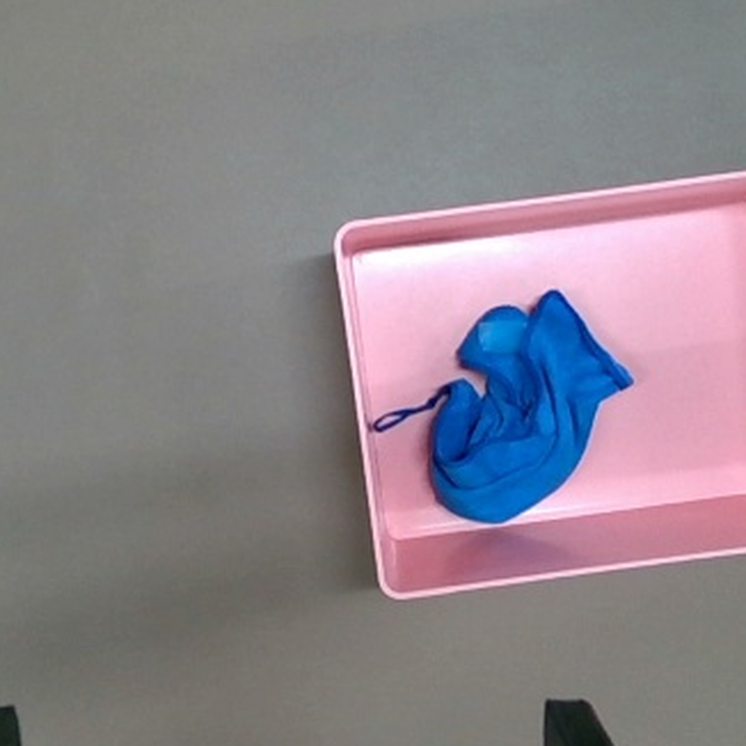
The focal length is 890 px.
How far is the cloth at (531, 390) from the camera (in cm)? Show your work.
Actual size ≈ 15.9 cm
Opposite edges: (433, 488), (591, 332)
Size in pixels = √((591 - 433)² + (488 - 332)²) = 222 px
Depth = focal length · actual size / size in pixels = 890 · 15.9 / 222 = 63.7 cm
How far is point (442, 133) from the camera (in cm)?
63.0
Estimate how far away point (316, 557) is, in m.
0.667
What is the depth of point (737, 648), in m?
0.676
